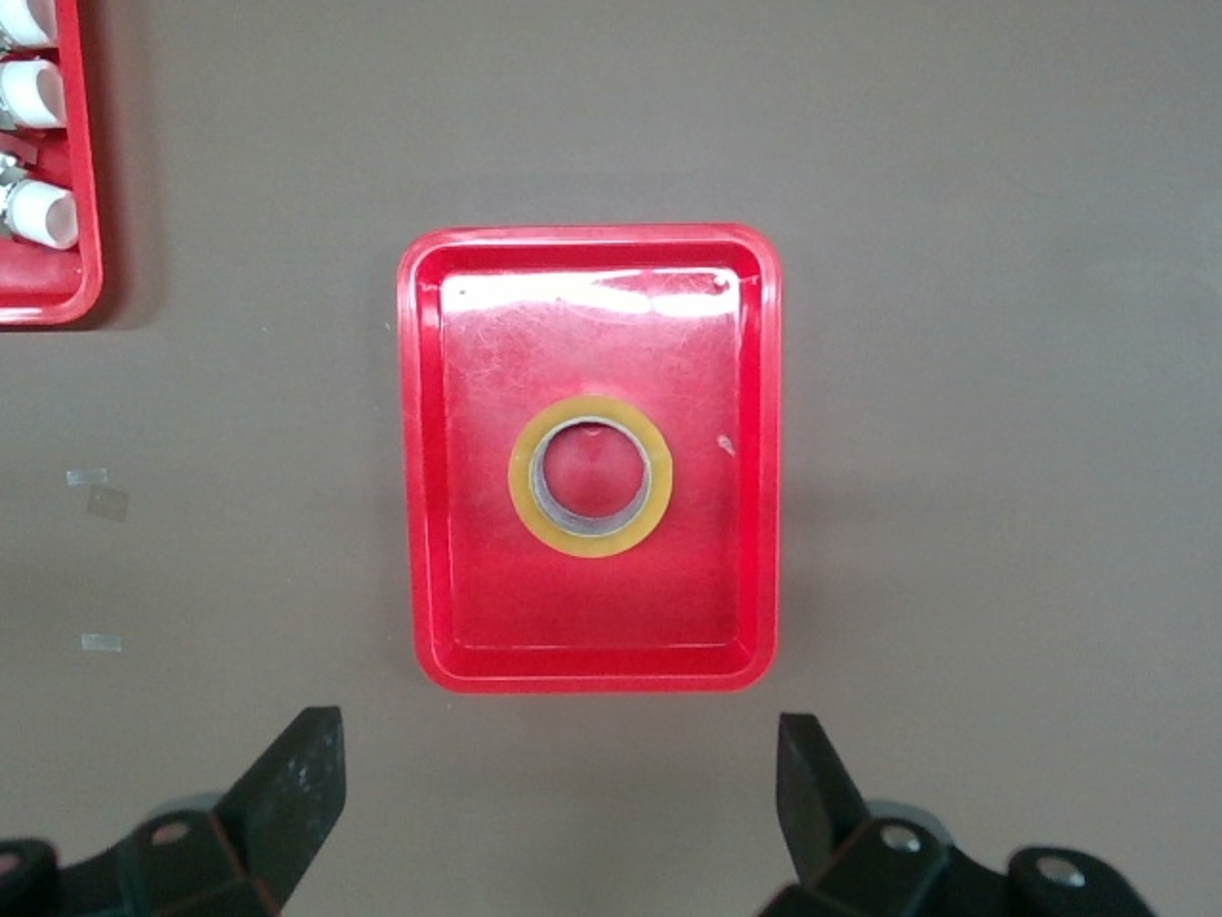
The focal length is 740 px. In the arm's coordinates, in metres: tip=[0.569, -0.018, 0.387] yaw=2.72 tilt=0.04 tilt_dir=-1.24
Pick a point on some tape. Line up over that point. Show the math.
Tape: at (583, 535)
Going straight down, the gripper lands at: (609, 494)
Offset right in the picture ≈ -0.017 m
Offset up in the picture ≈ -0.022 m
Picture right, in the arm's axes = (cos(yaw), sin(yaw)) = (cos(2.72), sin(2.72)) = (-0.912, 0.409)
Picture up, in the arm's axes = (-sin(yaw), cos(yaw)) = (-0.409, -0.912)
Move = offset right * picture right + offset up * picture up = -0.017 * (-0.912, 0.409) + (-0.022) * (-0.409, -0.912) = (0.025, 0.013) m
Target = tip + move = (0.569, -0.018) + (0.025, 0.013) = (0.594, -0.005) m
Distance to move = sqrt(0.025^2 + 0.013^2) = 0.028 m
Lined up before moving (within 0.02 m)? 0.028 >= 0.02, so no
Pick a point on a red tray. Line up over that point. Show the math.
Red tray: at (631, 339)
Going straight down, the gripper lands at: (609, 494)
Offset right in the picture ≈ 0.018 m
Offset up in the picture ≈ 0.114 m
Picture right, in the arm's axes = (cos(yaw), sin(yaw)) = (cos(2.72), sin(2.72)) = (-0.912, 0.409)
Picture up, in the arm's axes = (-sin(yaw), cos(yaw)) = (-0.409, -0.912)
Move = offset right * picture right + offset up * picture up = 0.018 * (-0.912, 0.409) + 0.114 * (-0.409, -0.912) = (-0.063, -0.097) m
Target = tip + move = (0.569, -0.018) + (-0.063, -0.097) = (0.506, -0.115) m
Distance to move = sqrt((-0.063)^2 + (-0.097)^2) = 0.116 m
Lined up before moving (within 0.02 m)? 0.116 >= 0.02, so no
